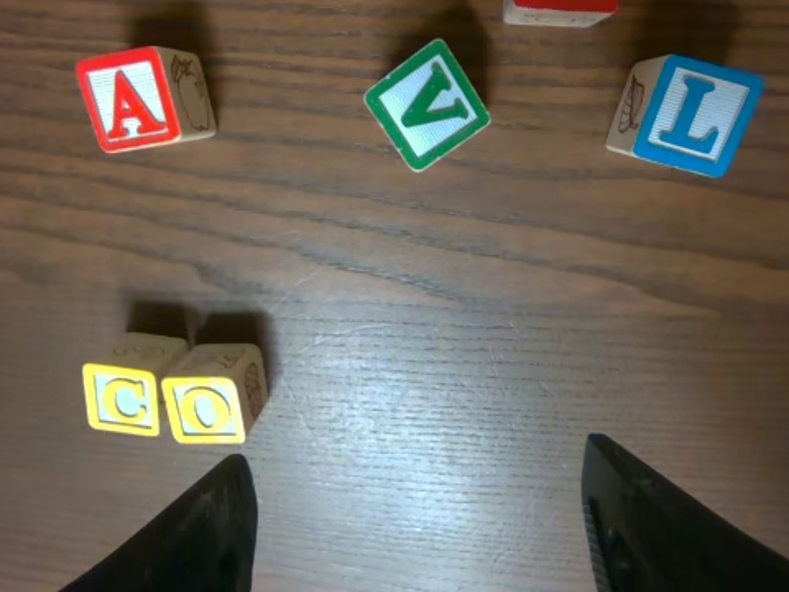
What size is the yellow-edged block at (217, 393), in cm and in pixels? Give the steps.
Actual span ≈ 4.1 cm
Edges: (163, 393), (267, 393)
Span in the image = 267 - 163 = 104 px
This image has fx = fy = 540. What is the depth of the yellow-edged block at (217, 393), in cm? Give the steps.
Depth = focal length · actual span / span in the image = 540 · 4.1 / 104 = 21.3 cm
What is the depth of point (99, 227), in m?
0.217
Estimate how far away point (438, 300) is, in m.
0.216
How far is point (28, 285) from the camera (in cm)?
22.8
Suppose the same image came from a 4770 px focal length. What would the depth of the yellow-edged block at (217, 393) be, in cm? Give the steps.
Depth = focal length · actual span / span in the image = 4770 · 4.1 / 104 = 188.0 cm
